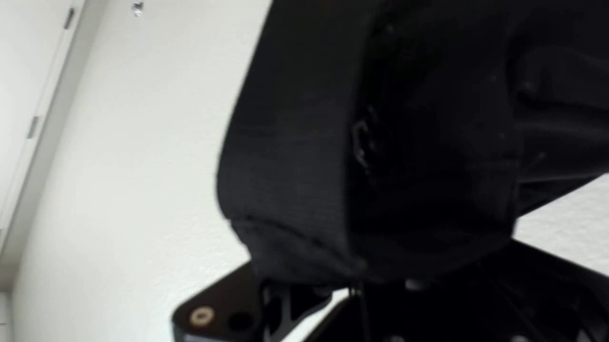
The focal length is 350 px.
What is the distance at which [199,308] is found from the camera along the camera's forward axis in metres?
0.088

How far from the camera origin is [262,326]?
0.297 feet

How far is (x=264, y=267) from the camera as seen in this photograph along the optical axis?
3.94 inches

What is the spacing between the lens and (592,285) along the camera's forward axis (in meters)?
0.096

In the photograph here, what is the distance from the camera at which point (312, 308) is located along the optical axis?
0.118 meters

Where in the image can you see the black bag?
[305,142]
